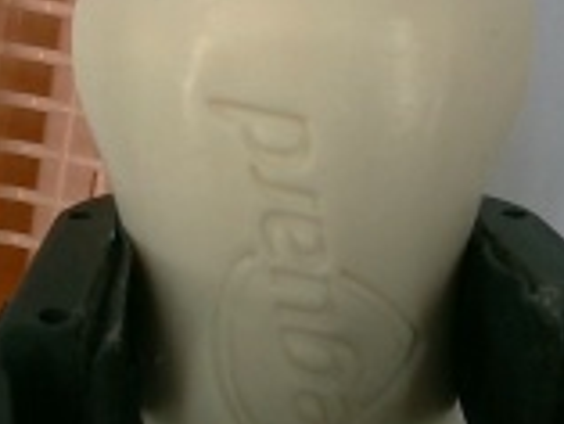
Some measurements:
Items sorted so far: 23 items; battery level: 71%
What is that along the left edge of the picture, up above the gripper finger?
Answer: It's a pinkish-orange plastic grid with rectangular openings, like the side of a basket.
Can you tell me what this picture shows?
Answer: A close-up of a smooth cream-colored object with raised or engraved lettering between two dark gripper fingers, with a pinkish-orange plastic lattice at the left and a plain pale surface at the right.
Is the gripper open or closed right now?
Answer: Partly open, around an object.
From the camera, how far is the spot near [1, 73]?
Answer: 15.3 cm
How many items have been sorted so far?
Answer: So far, 23 items have been sorted.
